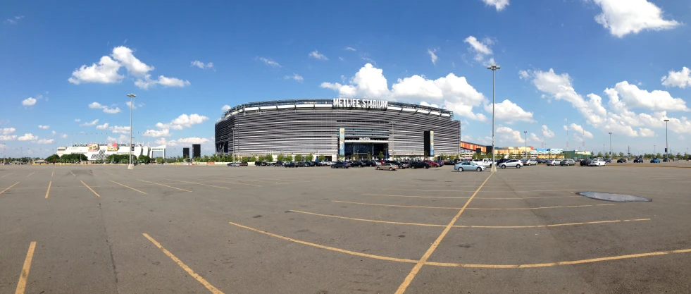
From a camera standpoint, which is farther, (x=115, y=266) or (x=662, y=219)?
(x=662, y=219)

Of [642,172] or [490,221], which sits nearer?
[490,221]

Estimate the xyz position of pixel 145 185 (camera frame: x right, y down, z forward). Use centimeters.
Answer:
(-1285, 249, 2125)

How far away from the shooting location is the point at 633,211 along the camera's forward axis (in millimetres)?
10055

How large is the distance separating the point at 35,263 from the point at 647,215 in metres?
14.4

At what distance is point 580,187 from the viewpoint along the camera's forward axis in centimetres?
1756

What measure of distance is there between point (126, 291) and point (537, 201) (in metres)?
13.3

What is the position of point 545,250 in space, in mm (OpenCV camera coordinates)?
(3769, 1951, 6234)

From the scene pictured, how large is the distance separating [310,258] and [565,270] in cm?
414

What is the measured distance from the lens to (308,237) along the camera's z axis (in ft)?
24.1

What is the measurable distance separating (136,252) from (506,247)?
7.17 meters

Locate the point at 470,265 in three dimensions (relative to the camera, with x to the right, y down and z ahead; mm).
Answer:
(2063, 1947, 5445)

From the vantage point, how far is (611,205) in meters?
11.4

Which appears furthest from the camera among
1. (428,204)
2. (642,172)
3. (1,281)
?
(642,172)

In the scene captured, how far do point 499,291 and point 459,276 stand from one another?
627 mm

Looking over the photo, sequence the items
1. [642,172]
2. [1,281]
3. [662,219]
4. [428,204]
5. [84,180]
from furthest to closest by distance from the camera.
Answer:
[642,172], [84,180], [428,204], [662,219], [1,281]

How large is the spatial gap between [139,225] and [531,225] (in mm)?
10181

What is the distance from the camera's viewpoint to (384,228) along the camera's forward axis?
27.0 feet

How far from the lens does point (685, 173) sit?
1205 inches

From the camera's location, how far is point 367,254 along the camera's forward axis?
611cm

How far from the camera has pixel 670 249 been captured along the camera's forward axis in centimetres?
613

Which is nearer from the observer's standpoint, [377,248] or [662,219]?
[377,248]

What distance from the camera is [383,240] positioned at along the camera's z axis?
707 centimetres
